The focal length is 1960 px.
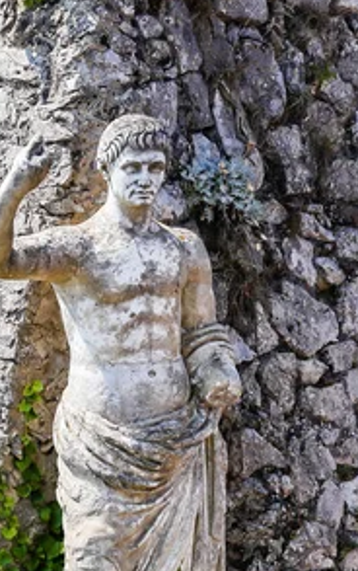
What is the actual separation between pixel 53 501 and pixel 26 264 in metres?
0.86

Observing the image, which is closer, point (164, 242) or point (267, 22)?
point (164, 242)

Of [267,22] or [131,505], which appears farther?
[267,22]

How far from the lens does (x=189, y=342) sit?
229 inches

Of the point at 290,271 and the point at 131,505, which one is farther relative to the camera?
the point at 290,271

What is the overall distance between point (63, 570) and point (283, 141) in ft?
5.70

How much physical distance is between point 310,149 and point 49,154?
1324mm

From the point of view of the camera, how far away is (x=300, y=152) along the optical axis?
22.2ft

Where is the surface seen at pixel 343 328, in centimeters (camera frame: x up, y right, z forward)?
(-15, 56, 674)

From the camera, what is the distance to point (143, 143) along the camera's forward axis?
563 centimetres

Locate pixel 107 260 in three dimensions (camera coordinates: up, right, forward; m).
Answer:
(0.07, -0.20, 5.64)

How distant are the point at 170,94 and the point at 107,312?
97 centimetres

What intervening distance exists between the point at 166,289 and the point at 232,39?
50.6 inches

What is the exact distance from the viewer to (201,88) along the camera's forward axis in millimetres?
6476

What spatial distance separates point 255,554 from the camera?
6.31m

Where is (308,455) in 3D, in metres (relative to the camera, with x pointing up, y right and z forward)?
(-0.56, 0.43, 6.51)

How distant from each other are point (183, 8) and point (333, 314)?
115 centimetres

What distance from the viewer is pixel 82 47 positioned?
20.0ft

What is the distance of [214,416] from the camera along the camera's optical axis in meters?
5.74

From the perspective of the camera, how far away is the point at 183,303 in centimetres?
585

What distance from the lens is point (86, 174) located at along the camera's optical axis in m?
6.05
